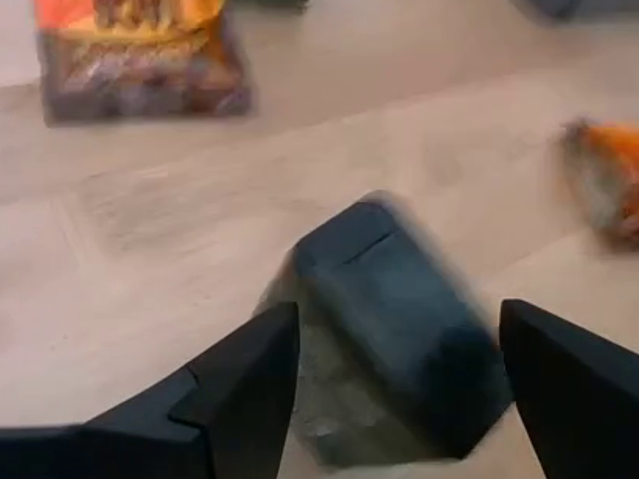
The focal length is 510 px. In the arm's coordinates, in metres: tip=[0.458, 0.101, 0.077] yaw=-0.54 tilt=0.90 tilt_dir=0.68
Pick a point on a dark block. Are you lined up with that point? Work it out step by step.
Dark block: at (401, 380)
Where the gripper would land if it went straight down: (392, 325)
Error right in the image ≈ 0.001 m
Error up in the image ≈ -0.012 m
Image right, in the arm's axes = (cos(yaw), sin(yaw)) = (cos(-0.54), sin(-0.54)) = (0.858, -0.514)
Image up, in the arm's axes = (-sin(yaw), cos(yaw)) = (0.514, 0.858)
Move = error right × image right + error up × image up = 0.001 × (0.858, -0.514) + (-0.012) × (0.514, 0.858) = (-0.005, -0.011) m
Target = tip + move = (0.458, 0.101) + (-0.005, -0.011) = (0.453, 0.090) m
Length of the move = √((-0.005)² + (-0.011)²) = 0.012 m
Lined up (within 0.02 m)? 0.012 < 0.02, so yes
